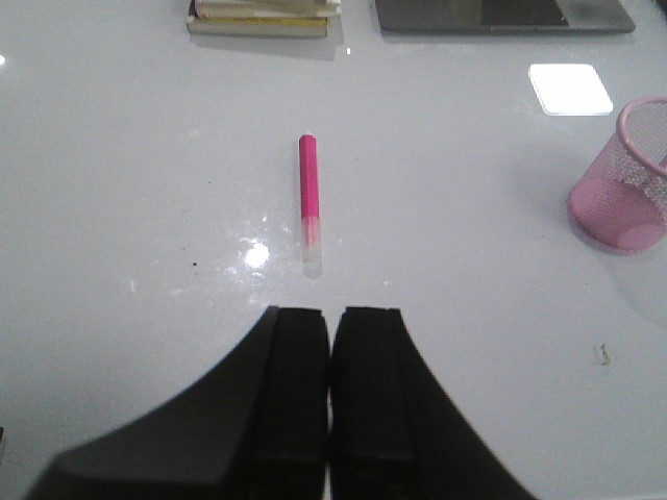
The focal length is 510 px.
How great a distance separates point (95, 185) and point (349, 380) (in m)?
0.408

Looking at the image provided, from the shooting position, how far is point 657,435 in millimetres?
347

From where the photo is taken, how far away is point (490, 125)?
0.505 m

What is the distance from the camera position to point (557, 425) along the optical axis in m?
0.348

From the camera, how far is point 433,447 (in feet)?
0.243

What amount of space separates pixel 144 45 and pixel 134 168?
0.170 meters

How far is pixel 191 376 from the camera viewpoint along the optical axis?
350mm

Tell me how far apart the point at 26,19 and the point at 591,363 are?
2.086ft

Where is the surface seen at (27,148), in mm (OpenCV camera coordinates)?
(-269, -71, 456)

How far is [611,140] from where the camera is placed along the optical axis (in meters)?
0.399

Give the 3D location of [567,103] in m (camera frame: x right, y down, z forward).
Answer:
(0.238, -0.128, 0.528)

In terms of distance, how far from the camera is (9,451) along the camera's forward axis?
1.044 ft

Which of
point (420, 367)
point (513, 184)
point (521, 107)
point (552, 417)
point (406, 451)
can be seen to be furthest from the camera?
point (521, 107)

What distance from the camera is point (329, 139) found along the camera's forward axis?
483 mm

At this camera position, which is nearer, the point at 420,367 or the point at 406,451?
the point at 406,451

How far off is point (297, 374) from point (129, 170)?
1.321 feet

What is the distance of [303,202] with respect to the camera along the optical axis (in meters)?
0.428

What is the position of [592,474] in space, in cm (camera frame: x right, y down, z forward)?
(16.5, 15.7, 33.1)

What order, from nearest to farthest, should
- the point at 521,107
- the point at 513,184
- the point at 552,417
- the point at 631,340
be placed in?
the point at 552,417 < the point at 631,340 < the point at 513,184 < the point at 521,107

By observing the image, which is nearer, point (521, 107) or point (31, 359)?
point (31, 359)

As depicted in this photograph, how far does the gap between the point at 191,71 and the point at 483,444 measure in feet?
1.695

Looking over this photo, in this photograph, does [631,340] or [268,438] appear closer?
[268,438]

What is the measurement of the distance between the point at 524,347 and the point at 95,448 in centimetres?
35.9
